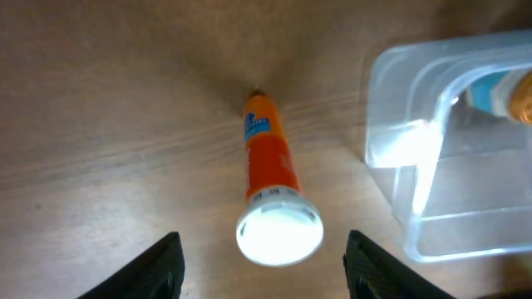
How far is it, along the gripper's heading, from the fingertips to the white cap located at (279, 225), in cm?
1.3
